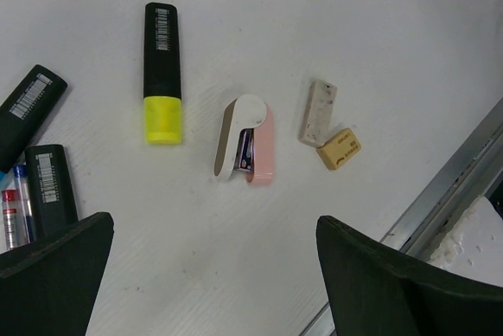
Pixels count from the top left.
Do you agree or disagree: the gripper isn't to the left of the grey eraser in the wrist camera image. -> disagree
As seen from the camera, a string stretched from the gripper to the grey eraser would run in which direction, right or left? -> right
